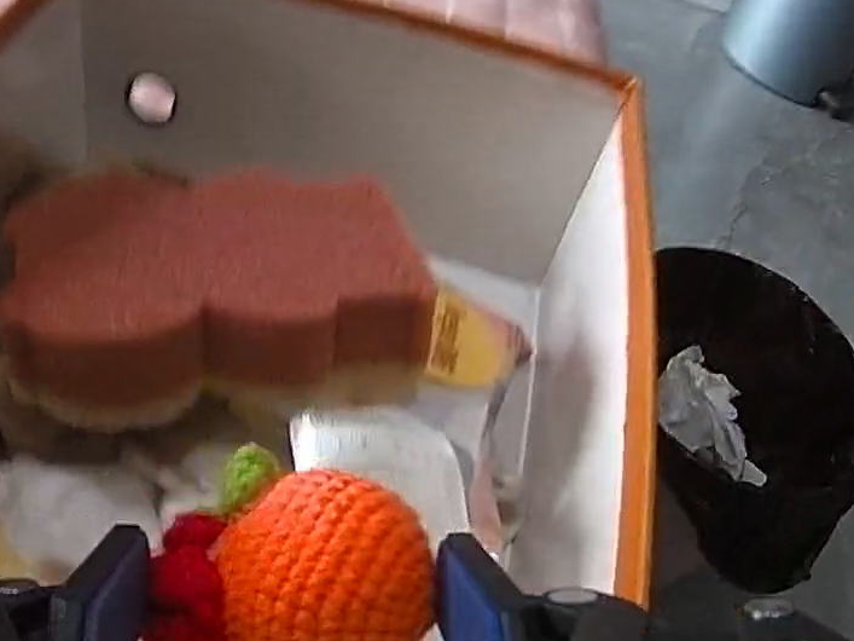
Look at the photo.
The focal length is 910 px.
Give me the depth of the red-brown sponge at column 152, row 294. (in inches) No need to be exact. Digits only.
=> 9
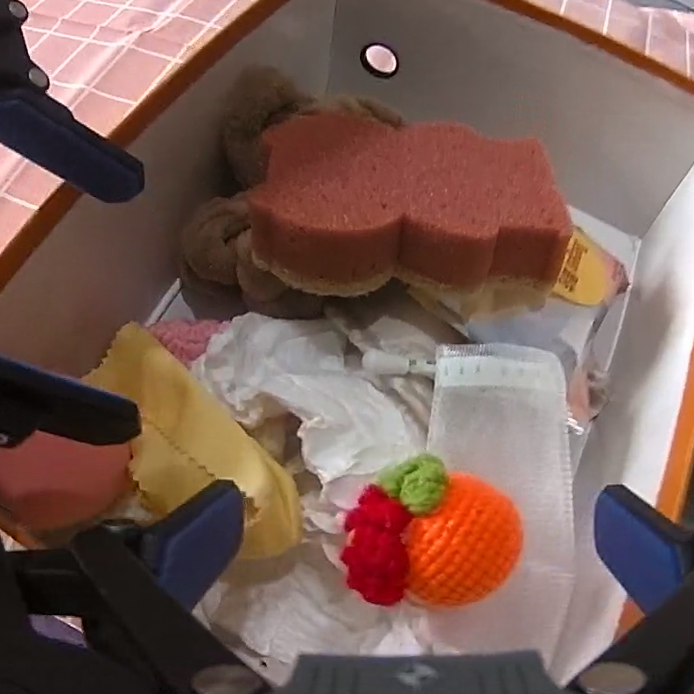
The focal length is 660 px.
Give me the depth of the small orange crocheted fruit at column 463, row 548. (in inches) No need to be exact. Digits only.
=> 8
